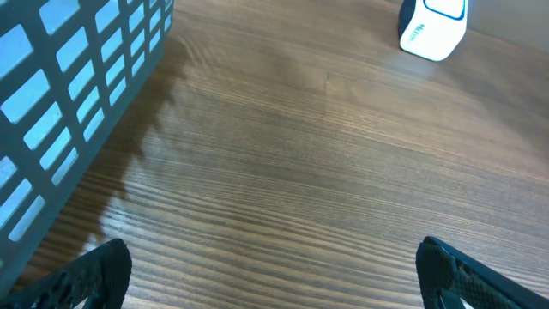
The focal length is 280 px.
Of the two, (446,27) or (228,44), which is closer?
(228,44)

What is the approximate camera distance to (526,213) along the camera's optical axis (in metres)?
0.33

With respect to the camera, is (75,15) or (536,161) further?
(536,161)

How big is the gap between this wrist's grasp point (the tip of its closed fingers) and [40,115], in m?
0.13

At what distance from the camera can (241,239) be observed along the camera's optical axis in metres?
0.23

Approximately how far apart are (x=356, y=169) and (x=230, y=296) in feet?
0.59

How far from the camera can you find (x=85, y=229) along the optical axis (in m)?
0.21

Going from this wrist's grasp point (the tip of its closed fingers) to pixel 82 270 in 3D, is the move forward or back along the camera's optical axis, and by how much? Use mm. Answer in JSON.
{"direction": "back", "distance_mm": 24}

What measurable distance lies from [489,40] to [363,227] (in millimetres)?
564

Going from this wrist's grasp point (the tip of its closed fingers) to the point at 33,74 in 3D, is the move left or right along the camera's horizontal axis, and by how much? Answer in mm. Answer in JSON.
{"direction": "left", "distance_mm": 107}

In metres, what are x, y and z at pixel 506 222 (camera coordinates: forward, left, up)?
(0.315, -0.265, -0.077)

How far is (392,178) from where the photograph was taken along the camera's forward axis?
1.016 feet

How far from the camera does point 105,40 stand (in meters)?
0.17

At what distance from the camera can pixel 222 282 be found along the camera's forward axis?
0.21 metres

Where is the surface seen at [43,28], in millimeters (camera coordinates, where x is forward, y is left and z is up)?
(120, 101, 55)

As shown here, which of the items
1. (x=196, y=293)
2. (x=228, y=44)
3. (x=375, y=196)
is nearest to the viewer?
(x=196, y=293)

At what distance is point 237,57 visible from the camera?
0.36 metres

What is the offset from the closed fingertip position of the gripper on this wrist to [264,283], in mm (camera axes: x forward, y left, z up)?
(125, 7, -68)

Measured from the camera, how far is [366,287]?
0.24 m

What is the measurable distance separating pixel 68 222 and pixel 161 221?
6.7 cm

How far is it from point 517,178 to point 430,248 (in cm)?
38.2

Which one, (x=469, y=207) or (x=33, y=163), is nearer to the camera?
(x=33, y=163)

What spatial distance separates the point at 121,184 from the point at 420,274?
0.751 feet

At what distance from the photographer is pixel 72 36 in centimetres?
14.0

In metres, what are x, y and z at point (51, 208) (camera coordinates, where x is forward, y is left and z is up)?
(0.181, 0.147, -0.035)

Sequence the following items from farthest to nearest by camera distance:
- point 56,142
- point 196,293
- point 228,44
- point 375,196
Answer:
1. point 228,44
2. point 375,196
3. point 196,293
4. point 56,142

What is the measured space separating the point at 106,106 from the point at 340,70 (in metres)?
0.30
